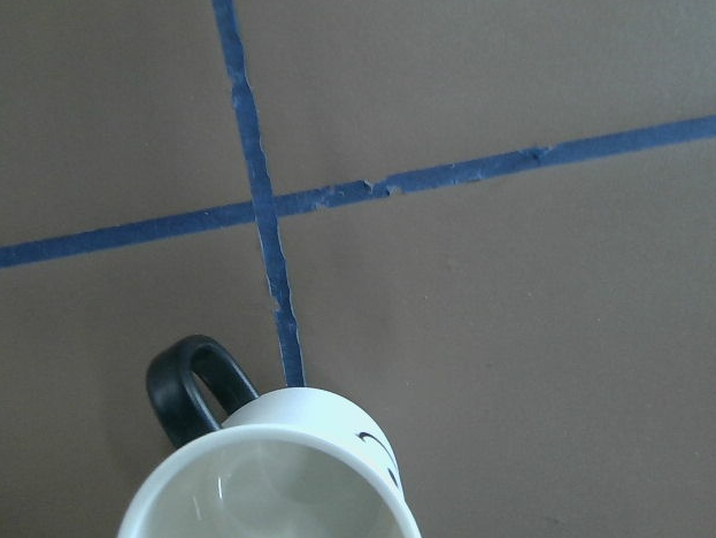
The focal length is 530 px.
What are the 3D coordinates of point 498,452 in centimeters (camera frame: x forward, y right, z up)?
(24.7, 6.5, -8.5)

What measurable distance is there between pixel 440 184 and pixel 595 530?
0.176m

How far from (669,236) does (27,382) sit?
307 millimetres

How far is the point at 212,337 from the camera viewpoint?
0.813ft

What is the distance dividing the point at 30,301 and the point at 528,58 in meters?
0.259

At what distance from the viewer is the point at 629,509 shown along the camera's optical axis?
0.806 feet

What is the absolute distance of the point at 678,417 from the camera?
0.246m

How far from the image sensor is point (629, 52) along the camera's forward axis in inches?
9.74

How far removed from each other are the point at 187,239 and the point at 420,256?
0.356 feet

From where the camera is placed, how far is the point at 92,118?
25.0 cm

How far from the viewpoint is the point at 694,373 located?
0.246 metres

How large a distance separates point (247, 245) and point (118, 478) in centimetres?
12.4

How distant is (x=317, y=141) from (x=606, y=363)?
169 millimetres

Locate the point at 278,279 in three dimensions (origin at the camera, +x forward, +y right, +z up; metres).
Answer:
(0.248, -0.037, -0.005)

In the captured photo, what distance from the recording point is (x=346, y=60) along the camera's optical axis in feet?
0.817

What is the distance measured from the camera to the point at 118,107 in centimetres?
25.0

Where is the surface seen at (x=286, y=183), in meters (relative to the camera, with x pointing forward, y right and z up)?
(0.249, -0.033, 0.040)

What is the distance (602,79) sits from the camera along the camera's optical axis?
0.248 metres
